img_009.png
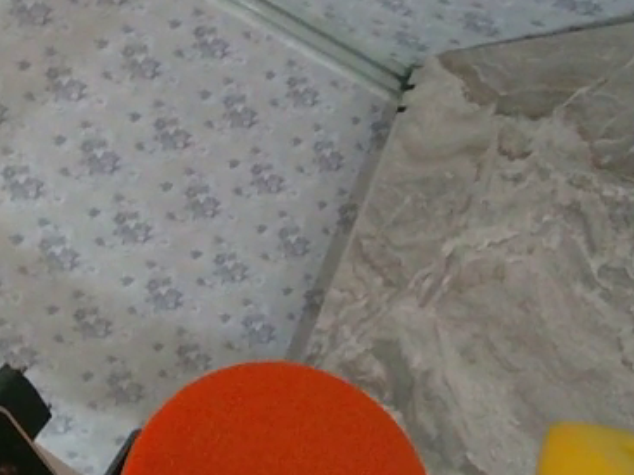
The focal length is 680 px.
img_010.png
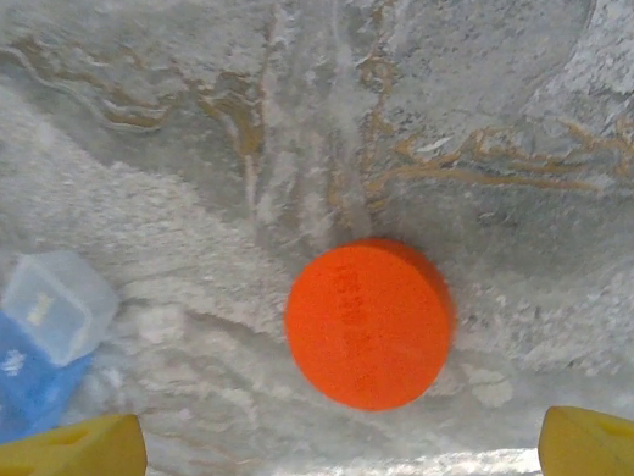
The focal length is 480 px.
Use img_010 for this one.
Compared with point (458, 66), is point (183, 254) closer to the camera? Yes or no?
No
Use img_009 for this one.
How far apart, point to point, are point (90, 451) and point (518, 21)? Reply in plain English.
roughly 63.9 centimetres
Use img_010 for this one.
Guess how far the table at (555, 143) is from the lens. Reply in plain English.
It's 13.0 centimetres away.
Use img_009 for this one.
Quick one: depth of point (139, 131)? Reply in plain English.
74.1 centimetres, roughly.
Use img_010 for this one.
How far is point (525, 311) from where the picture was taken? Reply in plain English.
Roughly 13.8 centimetres from the viewpoint.
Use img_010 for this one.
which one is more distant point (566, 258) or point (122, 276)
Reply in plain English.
Point (122, 276), it's more distant.
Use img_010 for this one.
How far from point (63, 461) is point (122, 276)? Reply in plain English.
approx 13.2 centimetres
